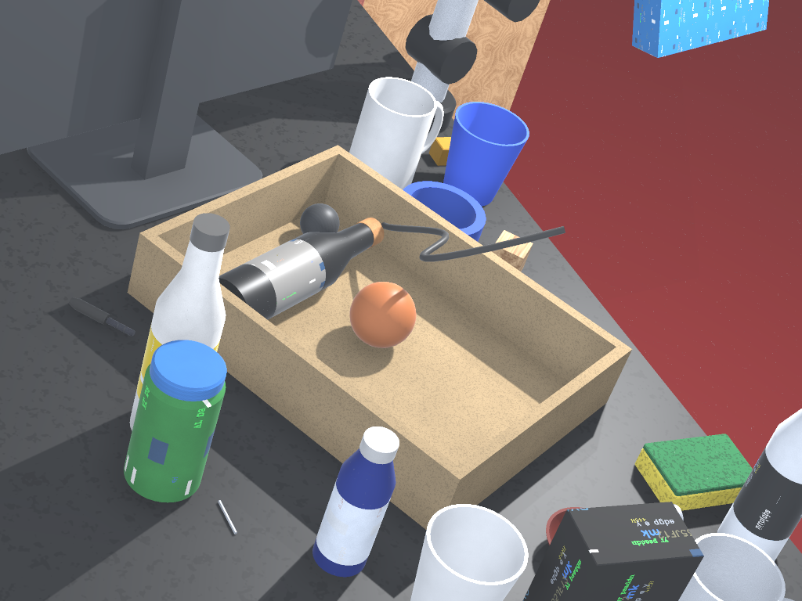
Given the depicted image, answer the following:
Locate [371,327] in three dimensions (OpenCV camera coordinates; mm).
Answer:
(-29, 27, 1513)

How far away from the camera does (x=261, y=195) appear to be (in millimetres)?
1595

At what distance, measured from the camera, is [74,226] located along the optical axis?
1.578 m

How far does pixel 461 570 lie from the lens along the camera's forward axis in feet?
4.250

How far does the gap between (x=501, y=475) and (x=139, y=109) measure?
55.2 centimetres

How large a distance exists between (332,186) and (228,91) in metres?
0.157

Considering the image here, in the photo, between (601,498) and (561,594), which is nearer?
(561,594)

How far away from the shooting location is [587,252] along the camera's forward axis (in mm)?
3093

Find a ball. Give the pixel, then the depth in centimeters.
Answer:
[319, 219], 163.5 centimeters

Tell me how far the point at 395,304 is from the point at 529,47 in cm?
186.0

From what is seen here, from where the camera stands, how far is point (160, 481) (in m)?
1.296

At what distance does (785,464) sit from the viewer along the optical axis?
1.383 m

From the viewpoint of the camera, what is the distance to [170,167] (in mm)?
1673

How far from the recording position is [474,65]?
10.606 feet

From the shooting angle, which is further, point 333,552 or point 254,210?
point 254,210

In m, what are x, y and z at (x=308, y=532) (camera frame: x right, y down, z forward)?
(-0.081, 0.202, 1.338)

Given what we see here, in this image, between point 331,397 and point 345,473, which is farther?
point 331,397

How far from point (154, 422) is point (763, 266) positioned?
2.199 m
